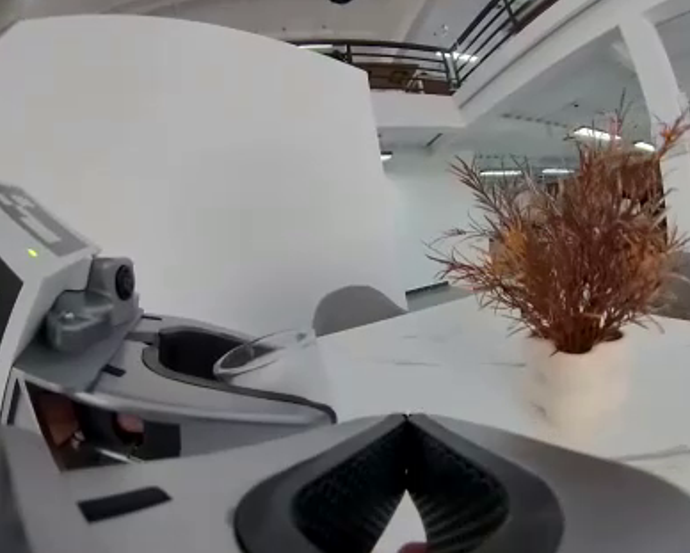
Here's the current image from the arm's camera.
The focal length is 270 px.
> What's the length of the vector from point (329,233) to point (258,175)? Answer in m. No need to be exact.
Straight line: 0.4 metres.
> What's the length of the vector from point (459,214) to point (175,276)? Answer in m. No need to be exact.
I'd say 4.5 metres.
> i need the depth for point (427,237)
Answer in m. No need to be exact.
Maybe 4.4 metres.
